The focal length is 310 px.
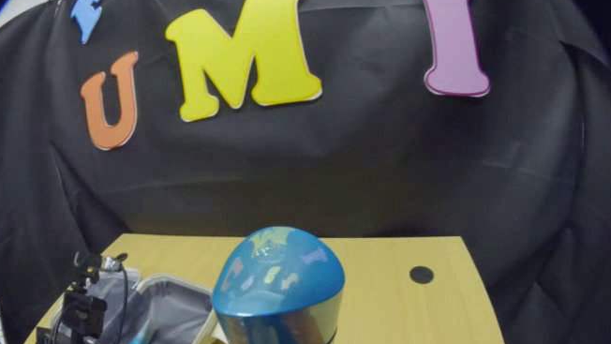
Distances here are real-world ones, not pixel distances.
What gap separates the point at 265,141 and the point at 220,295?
0.669 m

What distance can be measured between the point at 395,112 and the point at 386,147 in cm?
9.3

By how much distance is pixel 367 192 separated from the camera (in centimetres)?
73.8

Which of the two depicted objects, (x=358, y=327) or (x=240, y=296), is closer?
(x=240, y=296)

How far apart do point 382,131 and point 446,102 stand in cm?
16.9

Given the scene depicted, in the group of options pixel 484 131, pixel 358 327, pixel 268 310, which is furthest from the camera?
pixel 484 131

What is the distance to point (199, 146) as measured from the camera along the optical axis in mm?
766

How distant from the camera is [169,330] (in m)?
0.490

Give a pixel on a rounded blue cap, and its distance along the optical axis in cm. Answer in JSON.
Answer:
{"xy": [279, 310], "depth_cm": 6.8}

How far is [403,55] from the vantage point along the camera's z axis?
1.992 ft

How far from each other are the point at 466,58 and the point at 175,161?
0.780 meters

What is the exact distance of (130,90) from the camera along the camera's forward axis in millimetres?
766

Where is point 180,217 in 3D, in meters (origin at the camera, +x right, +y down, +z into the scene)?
(-0.377, 0.143, 0.869)

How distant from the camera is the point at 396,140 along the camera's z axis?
0.675 metres

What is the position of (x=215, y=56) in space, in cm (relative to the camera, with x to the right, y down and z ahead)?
(-20.6, -33.2, 68.5)

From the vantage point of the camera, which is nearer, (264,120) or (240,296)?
(240,296)

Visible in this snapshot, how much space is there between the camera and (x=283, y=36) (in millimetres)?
639

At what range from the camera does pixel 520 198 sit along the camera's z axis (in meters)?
0.671
